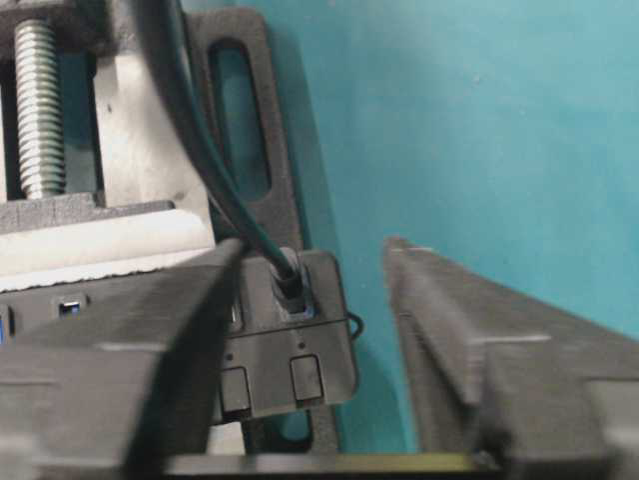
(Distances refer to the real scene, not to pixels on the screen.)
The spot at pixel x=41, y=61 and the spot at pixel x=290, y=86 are 9.7 cm apart.
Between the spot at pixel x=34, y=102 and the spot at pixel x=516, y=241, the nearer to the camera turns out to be the spot at pixel x=34, y=102.
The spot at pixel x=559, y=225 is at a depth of 26.3 cm.
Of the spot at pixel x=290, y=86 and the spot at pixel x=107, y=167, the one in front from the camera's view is the spot at pixel x=107, y=167.
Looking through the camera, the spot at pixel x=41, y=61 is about 21.4 cm away.
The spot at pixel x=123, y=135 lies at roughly 22.5 cm from the camera.
